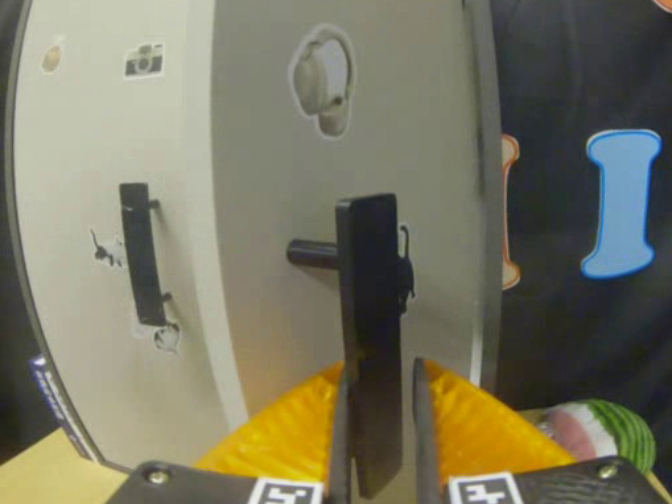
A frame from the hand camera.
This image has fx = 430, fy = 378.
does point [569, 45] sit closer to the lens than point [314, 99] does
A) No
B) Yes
A)
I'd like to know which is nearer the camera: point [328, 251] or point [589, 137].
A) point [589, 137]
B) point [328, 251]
B)
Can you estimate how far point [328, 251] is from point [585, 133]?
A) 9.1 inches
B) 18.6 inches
B)
